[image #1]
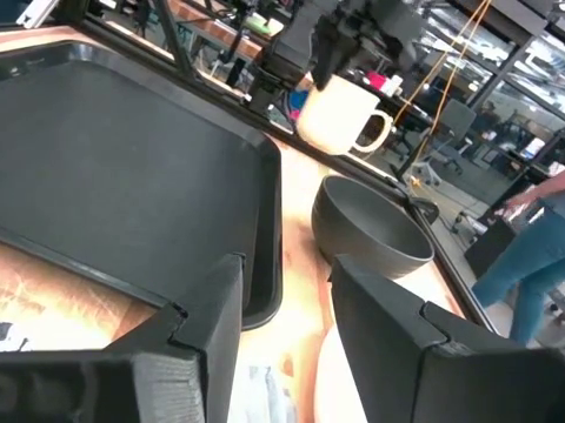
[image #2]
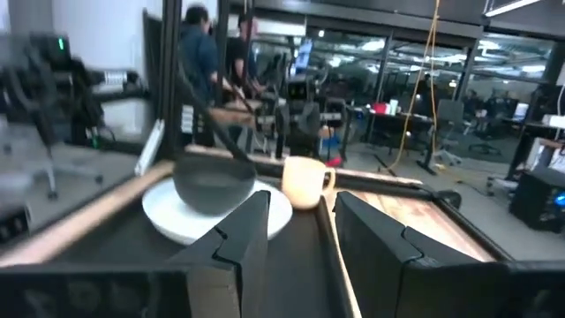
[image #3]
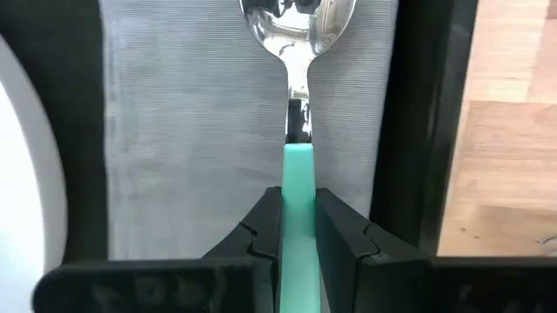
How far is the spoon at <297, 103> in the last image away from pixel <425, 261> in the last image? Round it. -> 7 cm
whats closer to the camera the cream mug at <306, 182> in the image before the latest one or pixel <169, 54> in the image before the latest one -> the cream mug at <306, 182> in the image before the latest one
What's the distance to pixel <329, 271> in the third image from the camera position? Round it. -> 8 cm from the camera.
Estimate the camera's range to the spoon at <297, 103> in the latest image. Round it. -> The camera is 10 cm from the spoon at <297, 103> in the latest image.
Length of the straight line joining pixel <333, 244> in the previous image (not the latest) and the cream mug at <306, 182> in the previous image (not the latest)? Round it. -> roughly 16 cm
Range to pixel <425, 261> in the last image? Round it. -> Around 4 cm.
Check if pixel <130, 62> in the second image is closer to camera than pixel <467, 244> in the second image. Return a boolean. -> False
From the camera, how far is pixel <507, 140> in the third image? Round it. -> Around 12 cm.
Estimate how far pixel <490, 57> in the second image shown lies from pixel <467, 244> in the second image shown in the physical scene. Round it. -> It's about 488 cm.
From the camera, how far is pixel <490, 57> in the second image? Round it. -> Approximately 422 cm.
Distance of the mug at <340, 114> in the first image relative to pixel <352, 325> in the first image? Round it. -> The distance is about 44 cm.
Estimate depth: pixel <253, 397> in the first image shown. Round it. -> Close to 24 cm.
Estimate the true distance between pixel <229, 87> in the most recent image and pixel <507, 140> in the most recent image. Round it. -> I get 12 cm.
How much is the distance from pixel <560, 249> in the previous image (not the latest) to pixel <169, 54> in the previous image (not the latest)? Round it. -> Around 344 cm.
